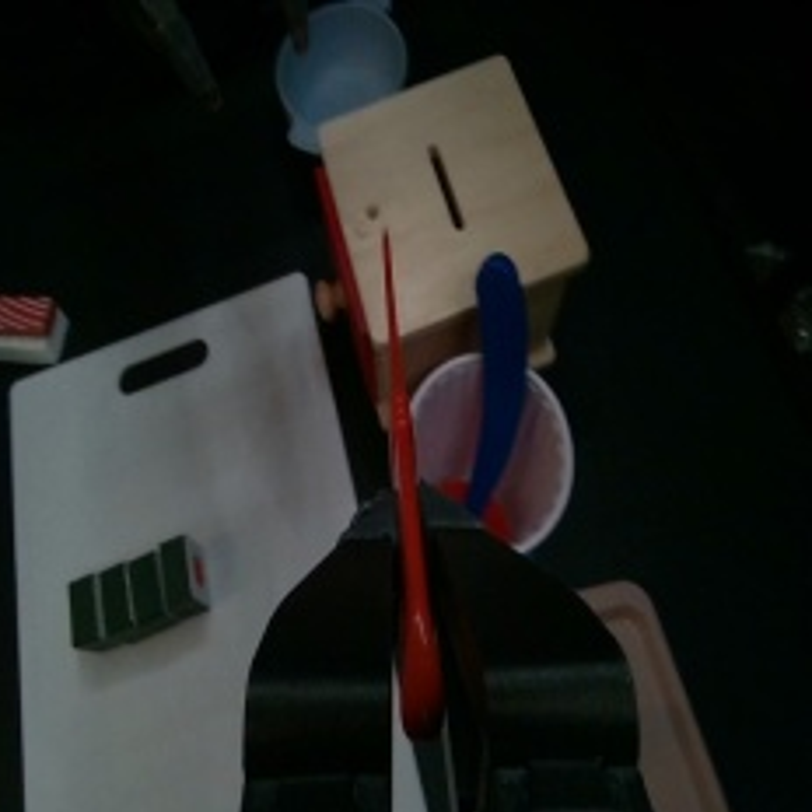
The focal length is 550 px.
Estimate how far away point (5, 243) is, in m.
0.540
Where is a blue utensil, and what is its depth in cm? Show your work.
Pixel: (502, 334)
Edges: (483, 384), (525, 386)
Apparent size = √((525 − 483)² + (386 − 384)²) = 42 px
True size ≈ 2.4 cm
Depth = focal length × true size / apparent size = 550 × 2.4 / 42 = 31.4 cm
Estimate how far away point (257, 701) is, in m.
0.071
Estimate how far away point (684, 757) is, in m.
0.371
